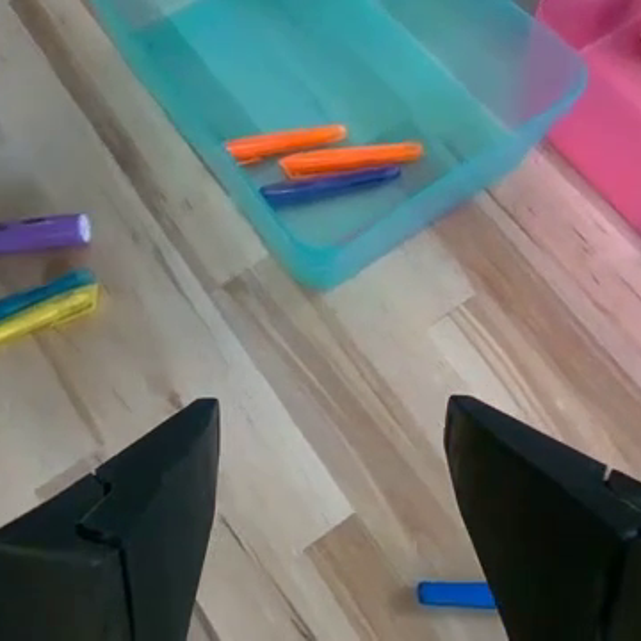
After a vertical flip (top swapped with bottom), which half of the image would the part of the pink bin @ <636, 157> be in, left or right?
(1) left (2) right
=> (2) right
Is the pink bin @ <636, 157> neither right of the centre nor in the exact middle of the photo?
(1) yes (2) no
=> (2) no
